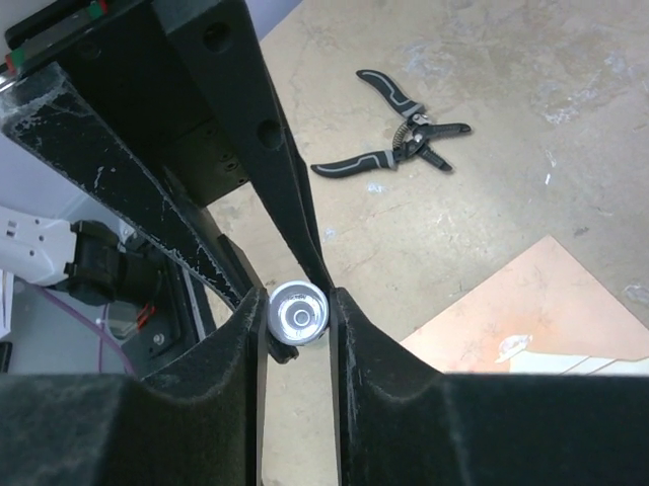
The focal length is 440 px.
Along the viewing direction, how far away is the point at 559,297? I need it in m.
Estimated at 0.348 m.
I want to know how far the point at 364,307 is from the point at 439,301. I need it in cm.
7.4 cm or so.
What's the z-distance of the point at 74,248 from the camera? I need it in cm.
I'd say 47.1 cm.
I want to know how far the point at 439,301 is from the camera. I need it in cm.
Roughly 39.6 cm.
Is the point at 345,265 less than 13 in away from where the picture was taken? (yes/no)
No.
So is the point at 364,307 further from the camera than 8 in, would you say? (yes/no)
Yes.
